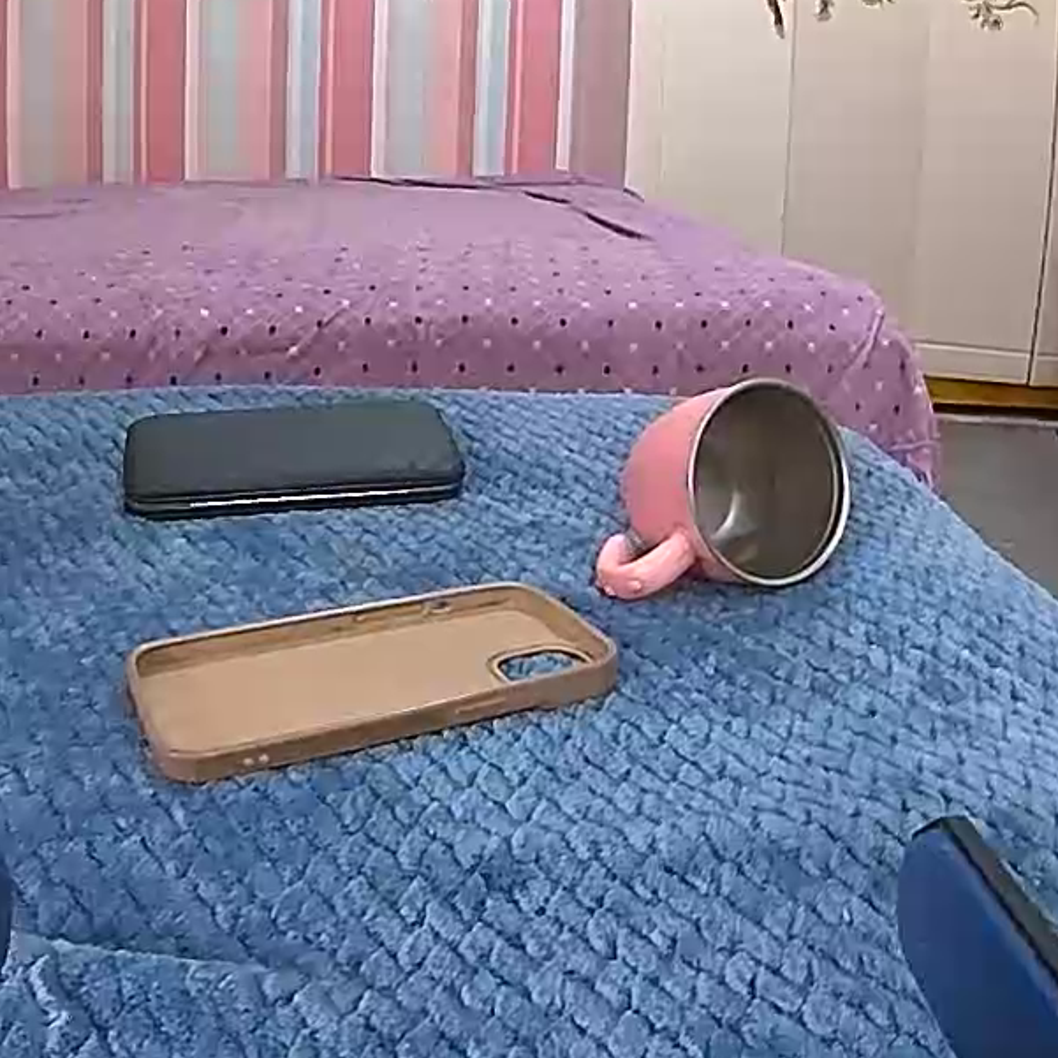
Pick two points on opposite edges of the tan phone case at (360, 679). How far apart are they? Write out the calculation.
True size ≈ 15.4 cm
Opposite edges: (136, 720), (602, 635)
Size in pixels = sqrt((602 - 136)^2 + (720 - 635)^2) = 474 px
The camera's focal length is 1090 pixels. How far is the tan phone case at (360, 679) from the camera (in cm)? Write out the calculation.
Depth = focal length * true size / size in pixels = 1090 * 15.4 / 474 = 35.4 cm
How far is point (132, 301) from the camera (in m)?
1.116
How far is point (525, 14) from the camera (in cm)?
283.0
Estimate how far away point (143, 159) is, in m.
2.877
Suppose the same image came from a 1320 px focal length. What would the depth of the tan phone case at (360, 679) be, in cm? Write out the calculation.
Depth = focal length * true size / size in pixels = 1320 * 15.4 / 474 = 42.9 cm
